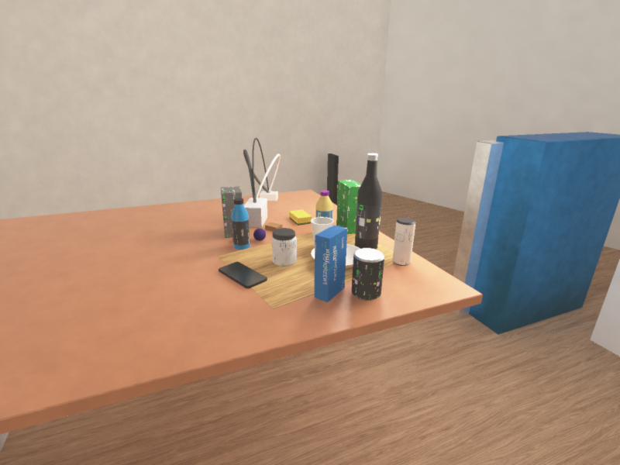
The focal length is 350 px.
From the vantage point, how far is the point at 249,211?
4.199 ft

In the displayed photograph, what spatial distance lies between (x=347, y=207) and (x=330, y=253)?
1.478 feet

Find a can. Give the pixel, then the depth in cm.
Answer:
(367, 273), 81.1 cm

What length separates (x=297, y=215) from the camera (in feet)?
4.44

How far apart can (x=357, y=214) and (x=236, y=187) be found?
43.9 centimetres

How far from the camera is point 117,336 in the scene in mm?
710

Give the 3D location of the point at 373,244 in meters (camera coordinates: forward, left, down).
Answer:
(1.110, -0.205, 0.039)

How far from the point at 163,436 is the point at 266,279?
102.3 cm

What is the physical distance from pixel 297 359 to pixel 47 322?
1322mm

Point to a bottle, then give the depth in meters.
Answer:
[369, 208], 1.061 meters

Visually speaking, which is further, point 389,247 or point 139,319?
point 389,247

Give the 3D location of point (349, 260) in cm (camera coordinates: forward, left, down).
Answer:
(103.6, -11.7, 8.5)

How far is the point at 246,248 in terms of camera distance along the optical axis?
112.4 cm

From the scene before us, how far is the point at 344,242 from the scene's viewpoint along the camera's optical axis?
2.743 ft

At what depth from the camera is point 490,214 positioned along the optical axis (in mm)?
2014

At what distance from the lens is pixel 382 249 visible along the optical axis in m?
1.13

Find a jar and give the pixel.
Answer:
(284, 246)

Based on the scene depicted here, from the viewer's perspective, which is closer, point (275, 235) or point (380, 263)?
point (380, 263)

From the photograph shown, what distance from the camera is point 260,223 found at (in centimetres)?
129.6

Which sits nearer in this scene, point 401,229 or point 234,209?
point 401,229
